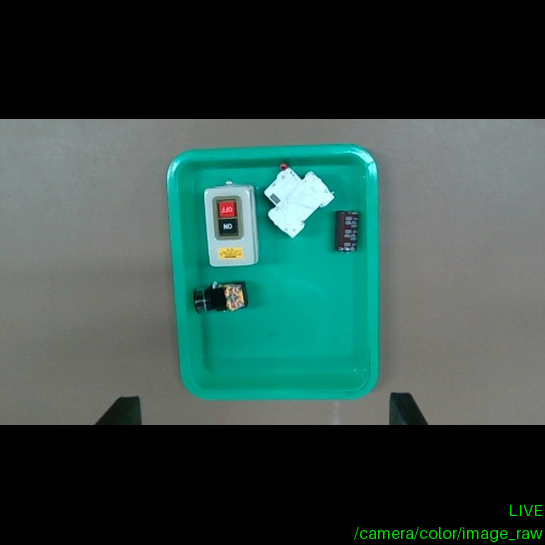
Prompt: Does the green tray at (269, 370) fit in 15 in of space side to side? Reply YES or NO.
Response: YES

